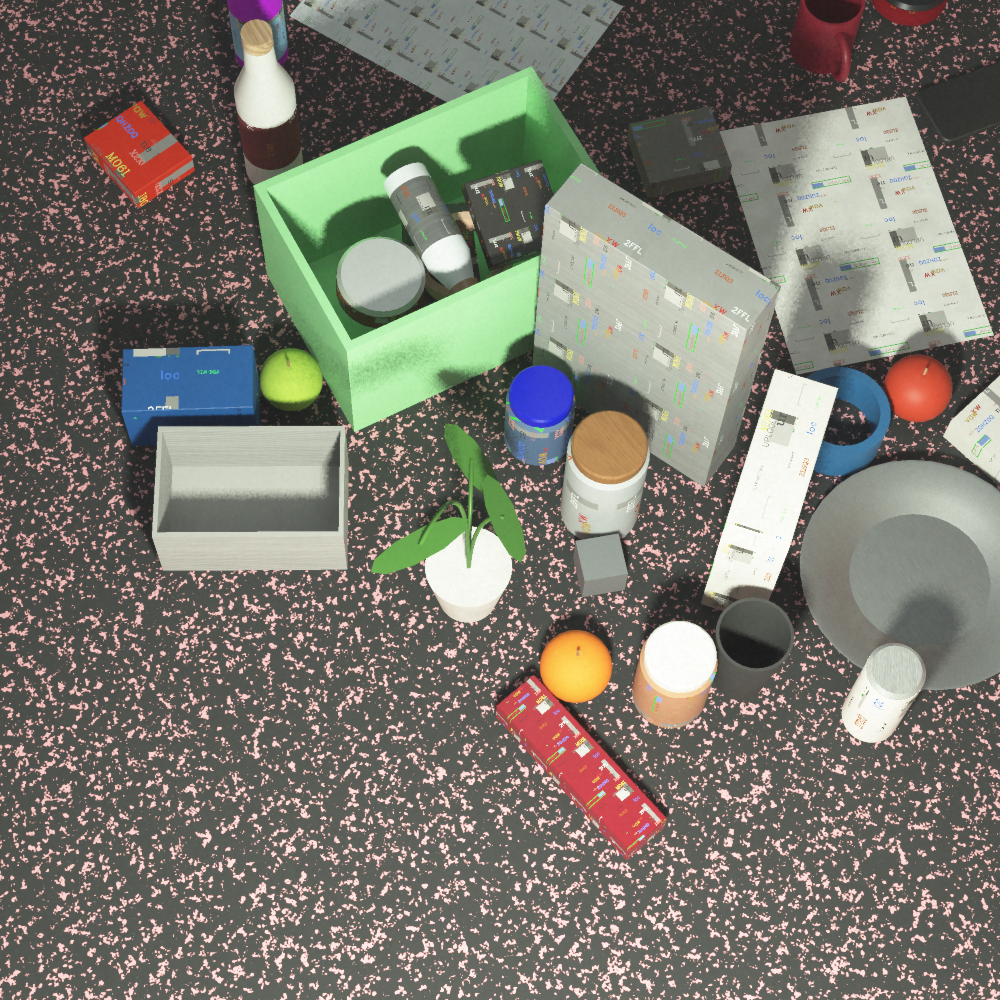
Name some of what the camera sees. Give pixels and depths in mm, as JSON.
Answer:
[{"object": "box", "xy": [580, 767], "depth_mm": 1908}]

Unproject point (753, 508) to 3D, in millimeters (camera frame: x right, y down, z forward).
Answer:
(222, 7, 1840)

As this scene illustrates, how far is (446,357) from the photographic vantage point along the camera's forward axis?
2.037 meters

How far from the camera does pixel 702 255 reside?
5.896 ft

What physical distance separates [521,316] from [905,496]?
0.415 m

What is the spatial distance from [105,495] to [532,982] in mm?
625

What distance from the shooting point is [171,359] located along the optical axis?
6.627 feet

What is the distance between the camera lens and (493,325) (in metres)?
2.028

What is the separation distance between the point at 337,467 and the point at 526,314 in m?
0.238

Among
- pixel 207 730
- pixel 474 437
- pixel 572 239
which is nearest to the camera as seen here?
pixel 572 239

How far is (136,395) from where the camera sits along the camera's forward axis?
2003mm

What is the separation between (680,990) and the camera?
186.4 centimetres

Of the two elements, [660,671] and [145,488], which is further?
[145,488]

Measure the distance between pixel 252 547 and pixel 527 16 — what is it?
2.314 ft

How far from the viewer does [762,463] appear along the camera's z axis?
1858mm

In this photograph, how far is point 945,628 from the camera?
200.5 centimetres

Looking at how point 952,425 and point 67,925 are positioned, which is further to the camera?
point 952,425

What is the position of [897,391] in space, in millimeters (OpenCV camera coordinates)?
(389, -106, 2056)
